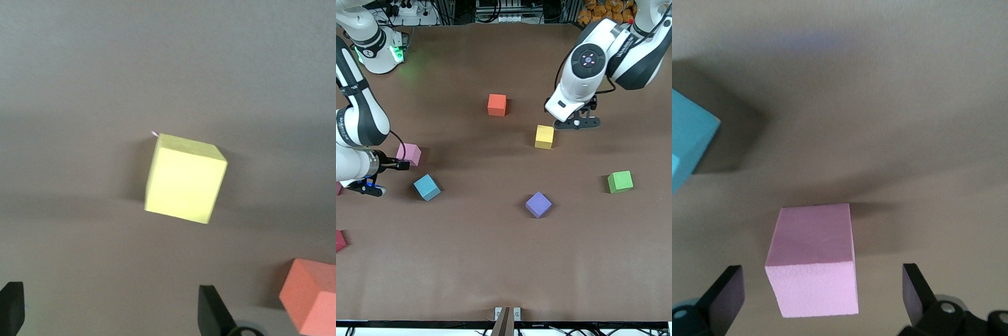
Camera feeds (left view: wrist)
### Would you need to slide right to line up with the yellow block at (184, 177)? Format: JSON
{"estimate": true}

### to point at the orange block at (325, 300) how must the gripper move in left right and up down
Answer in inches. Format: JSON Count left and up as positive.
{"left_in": -8.2, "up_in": -2.6}

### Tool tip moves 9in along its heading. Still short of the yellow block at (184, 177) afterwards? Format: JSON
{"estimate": false}

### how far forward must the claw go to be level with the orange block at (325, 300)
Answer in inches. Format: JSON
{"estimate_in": 5.2}

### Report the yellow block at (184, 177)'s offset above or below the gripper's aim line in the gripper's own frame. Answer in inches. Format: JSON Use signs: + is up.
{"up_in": 2.4}

